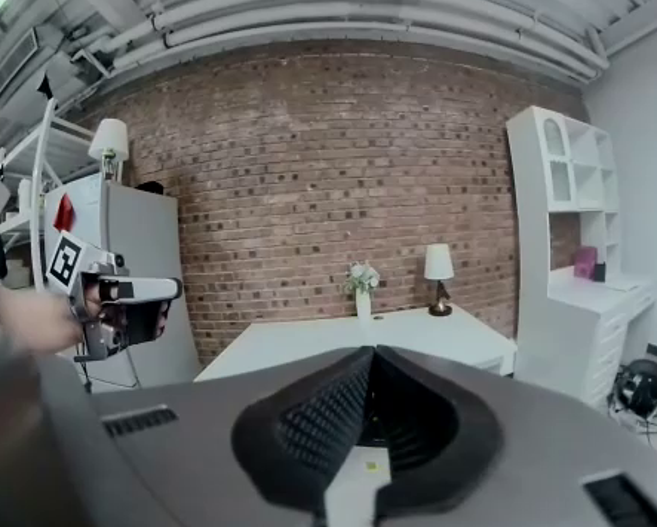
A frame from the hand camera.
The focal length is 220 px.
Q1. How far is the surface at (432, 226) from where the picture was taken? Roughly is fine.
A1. About 122 cm.

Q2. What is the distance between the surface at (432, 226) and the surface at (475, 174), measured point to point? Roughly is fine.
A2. About 47 cm.

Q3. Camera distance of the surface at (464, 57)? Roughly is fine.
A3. About 102 cm.

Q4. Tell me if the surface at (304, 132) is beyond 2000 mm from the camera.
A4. No.

